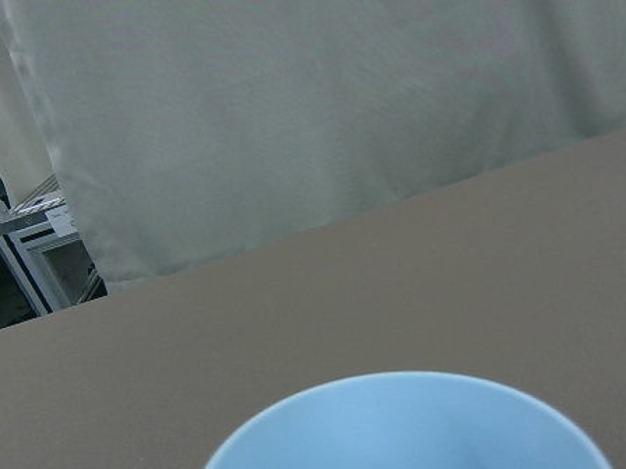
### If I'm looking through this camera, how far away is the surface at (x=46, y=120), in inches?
43.6 inches.

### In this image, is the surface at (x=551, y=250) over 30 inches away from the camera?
No.

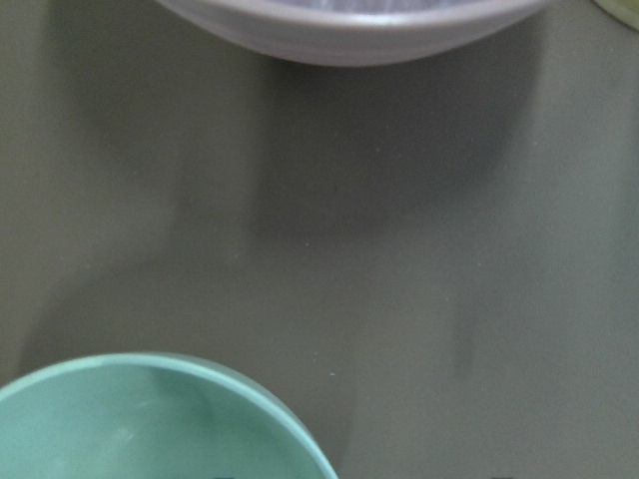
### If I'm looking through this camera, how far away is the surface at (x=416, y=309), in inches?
7.5 inches.

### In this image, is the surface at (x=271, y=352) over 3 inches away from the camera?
Yes.

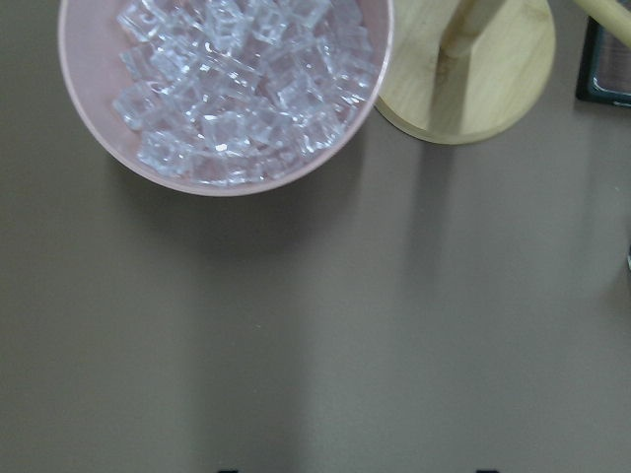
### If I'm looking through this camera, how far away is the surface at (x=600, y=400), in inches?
14.0 inches.

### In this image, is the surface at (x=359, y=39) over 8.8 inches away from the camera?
Yes.

